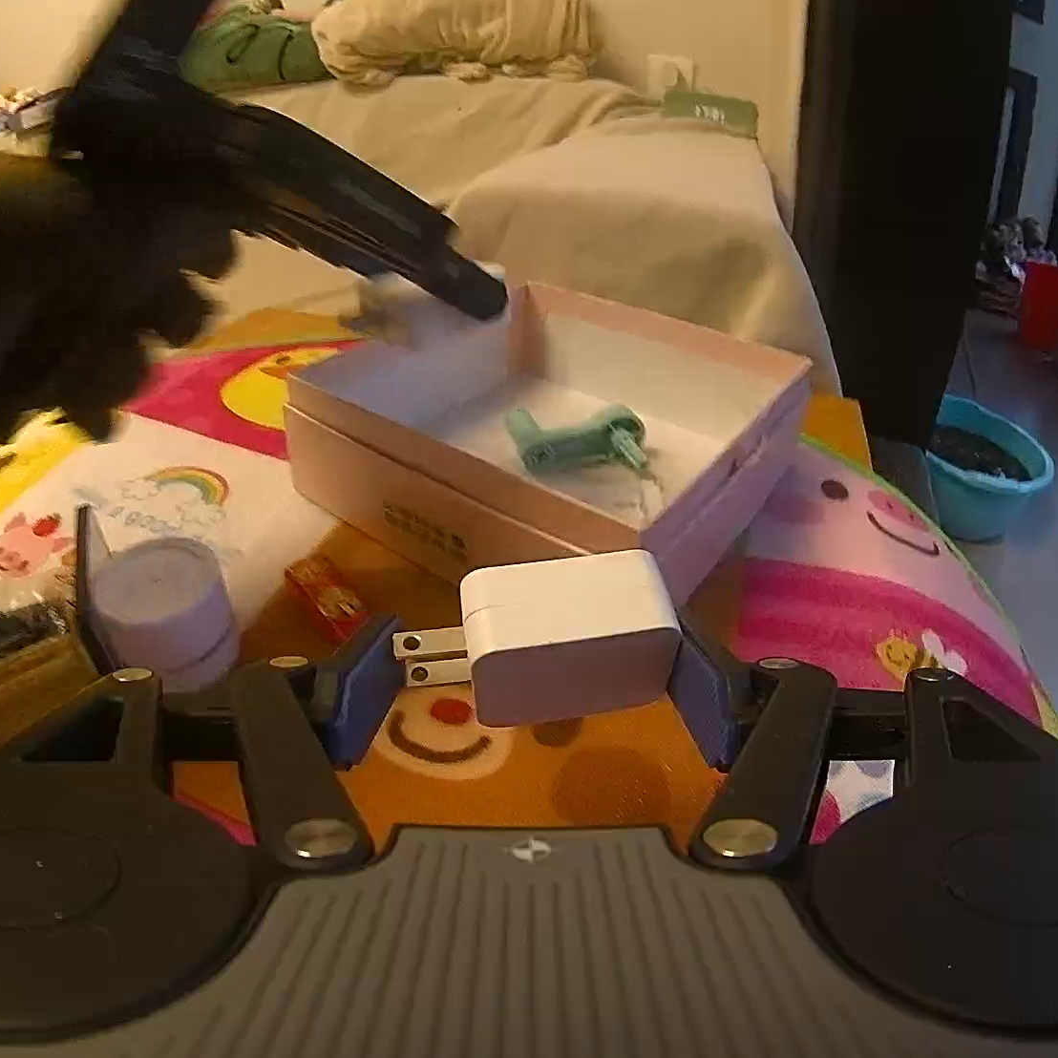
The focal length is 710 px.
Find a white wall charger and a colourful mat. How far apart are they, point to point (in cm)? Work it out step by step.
White wall charger: at (569, 634), depth ≈ 11.2 cm
Colourful mat: at (856, 581), depth ≈ 31.3 cm
Offset across the image ≈ 15.2 cm
Depth offset = 31.3 - 11.2 = 20.1 cm
Distance = √(offset across the image² + depth offset²) = √(15.2² + 20.1²) = 25.2 cm
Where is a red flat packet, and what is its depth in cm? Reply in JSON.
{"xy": [326, 596], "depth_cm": 28.1}
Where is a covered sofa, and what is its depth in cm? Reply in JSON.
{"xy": [569, 200], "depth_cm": 50.9}
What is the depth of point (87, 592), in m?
0.230
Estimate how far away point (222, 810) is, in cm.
20.0
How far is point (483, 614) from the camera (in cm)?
11.6
